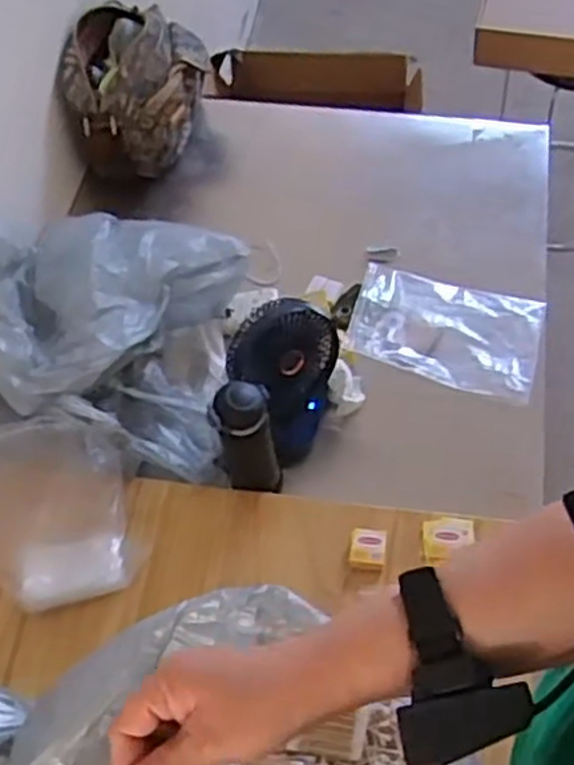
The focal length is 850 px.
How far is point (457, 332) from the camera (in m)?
1.32
